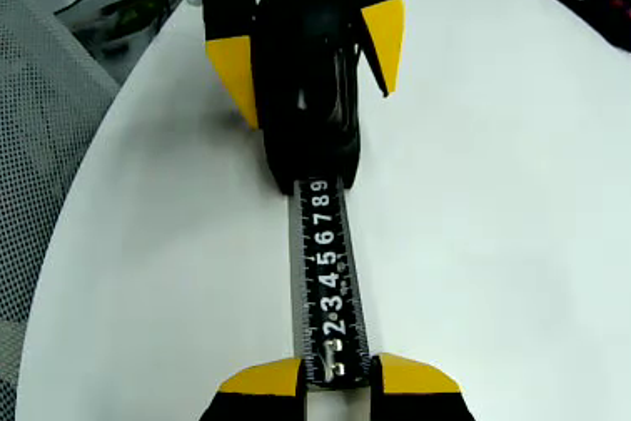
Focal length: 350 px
How much is the width of the tape measure at <329, 341>, in inches? Roughly is fine. Format: JSON -> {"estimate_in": 1}
